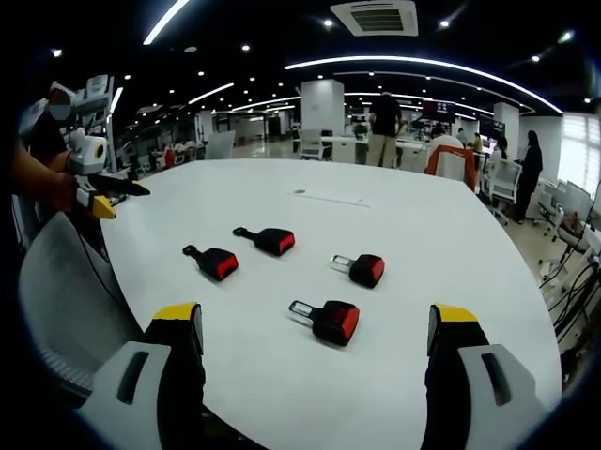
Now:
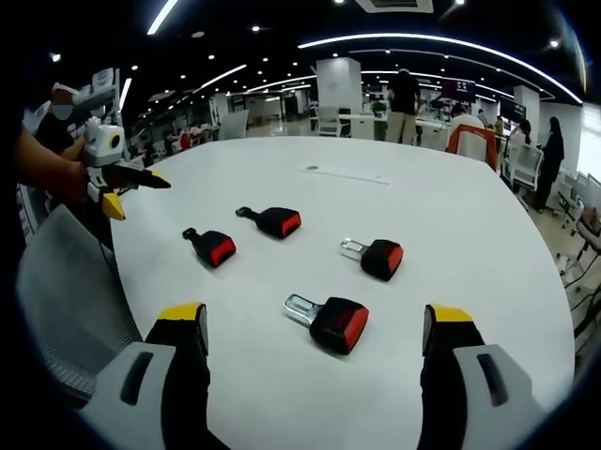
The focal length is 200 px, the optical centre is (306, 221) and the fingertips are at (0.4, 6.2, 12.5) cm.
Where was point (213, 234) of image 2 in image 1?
[216, 251]
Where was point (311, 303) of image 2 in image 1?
[311, 307]
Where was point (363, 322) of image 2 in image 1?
[356, 319]
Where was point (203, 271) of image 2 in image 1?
[208, 284]
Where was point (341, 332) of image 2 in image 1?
[339, 326]
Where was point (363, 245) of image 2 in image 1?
[350, 259]
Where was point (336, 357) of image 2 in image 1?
[335, 348]
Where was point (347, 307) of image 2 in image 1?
[342, 307]
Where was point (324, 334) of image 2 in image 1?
[325, 329]
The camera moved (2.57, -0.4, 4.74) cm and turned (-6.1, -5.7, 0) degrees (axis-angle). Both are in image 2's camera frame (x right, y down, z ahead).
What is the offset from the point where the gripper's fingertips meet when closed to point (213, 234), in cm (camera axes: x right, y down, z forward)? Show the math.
Match in image 1: (216, 251)
Lens distortion: small
With the camera's turn undone = (216, 251) rotated by (6.1, 5.7, 0) degrees = (240, 229)
Parallax in x = 240 - 213 = 27 px
Pixels from centre = 240 - 306 = -66 px
Depth = (focal length * move right - pixels from centre * move ahead) / parallax = (200 * 2.57 - (-66) * 4.74) / 27 = (514 - (-312.84)) / 27 = 826.84 / 27 = 30.6 cm
Right of the camera ≈ -15.5 cm
Down from the camera ≈ 2.2 cm
Offset = (right, down, depth) - fingertips = (-15.5, 2.2, 30.6) - (0.4, 6.2, 12.5) = (-15.9, -4.0, 18.1) cm
Is that point where the fingertips would close? no
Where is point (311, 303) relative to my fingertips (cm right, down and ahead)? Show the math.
Match in image 1: (311, 307)
Lens distortion: too large to triangulate
Depth ≈ 21.2 cm
Right of the camera ≈ 0.5 cm
Down from the camera ≈ 9.3 cm
Offset = (right, down, depth) - fingertips = (0.5, 9.3, 21.2) - (0.4, 6.2, 12.5) = (0.1, 3.1, 8.7) cm
Is that point where the fingertips would close? no
